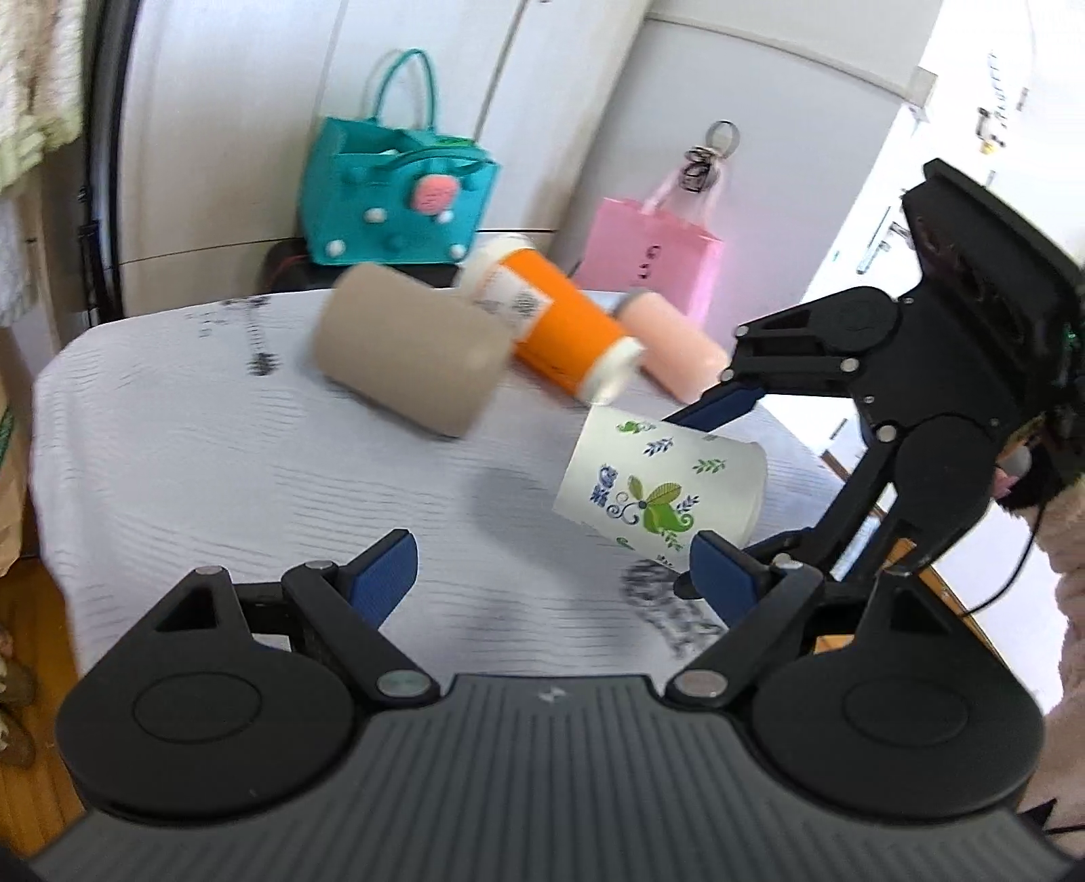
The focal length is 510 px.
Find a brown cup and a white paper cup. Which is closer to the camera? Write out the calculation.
Brown cup: at (405, 344), depth ≈ 26.1 cm
White paper cup: at (642, 482), depth ≈ 19.1 cm
Depths: 19.1 < 26.1
Answer: white paper cup
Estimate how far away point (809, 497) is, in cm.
39.8
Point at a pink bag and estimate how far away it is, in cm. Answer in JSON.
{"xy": [638, 246], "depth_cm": 102.2}
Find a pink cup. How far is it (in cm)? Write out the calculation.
Pixel: (683, 359)
Edge pixels: (645, 369), (689, 319)
Apparent size = √((689 - 645)² + (369 - 319)²) = 67 px
Physical size ≈ 6.0 cm
Depth = focal length × physical size / apparent size = 510 × 6.0 / 67 = 45.7 cm
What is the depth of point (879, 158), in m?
0.66
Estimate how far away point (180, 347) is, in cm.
26.6
